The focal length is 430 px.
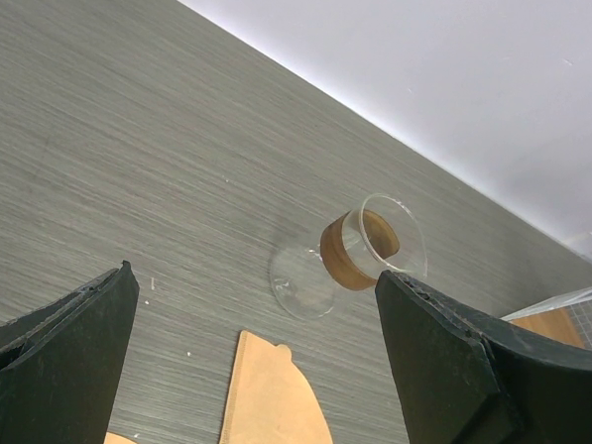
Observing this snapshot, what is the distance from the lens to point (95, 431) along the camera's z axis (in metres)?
0.108

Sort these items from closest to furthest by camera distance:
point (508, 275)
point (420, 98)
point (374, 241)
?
point (374, 241) < point (420, 98) < point (508, 275)

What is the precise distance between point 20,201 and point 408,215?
0.327 meters

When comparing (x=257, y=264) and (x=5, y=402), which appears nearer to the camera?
(x=5, y=402)

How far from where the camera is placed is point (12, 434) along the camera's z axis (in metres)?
0.071

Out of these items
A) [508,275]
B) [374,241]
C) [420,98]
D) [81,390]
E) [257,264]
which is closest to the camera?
[81,390]

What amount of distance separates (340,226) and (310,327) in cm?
12.6

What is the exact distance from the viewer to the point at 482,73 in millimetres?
607

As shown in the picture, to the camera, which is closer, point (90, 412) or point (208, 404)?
point (90, 412)

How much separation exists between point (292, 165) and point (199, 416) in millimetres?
303

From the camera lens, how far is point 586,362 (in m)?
0.069

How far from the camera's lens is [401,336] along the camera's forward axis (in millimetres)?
127

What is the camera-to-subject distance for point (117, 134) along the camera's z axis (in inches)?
16.03

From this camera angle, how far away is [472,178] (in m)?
0.750

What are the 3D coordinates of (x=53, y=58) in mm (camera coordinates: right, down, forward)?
(-237, -159, 402)

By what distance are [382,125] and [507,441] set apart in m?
0.634

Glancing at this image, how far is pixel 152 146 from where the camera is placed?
0.424 meters

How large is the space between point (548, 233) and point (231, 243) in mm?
677

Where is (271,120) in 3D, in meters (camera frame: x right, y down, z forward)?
(-0.032, -0.128, 0.542)

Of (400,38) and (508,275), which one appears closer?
(400,38)

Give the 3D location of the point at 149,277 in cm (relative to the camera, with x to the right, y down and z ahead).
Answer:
(-12.8, 4.8, 36.4)

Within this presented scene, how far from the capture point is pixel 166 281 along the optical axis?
37.1 centimetres

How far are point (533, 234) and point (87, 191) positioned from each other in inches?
29.95
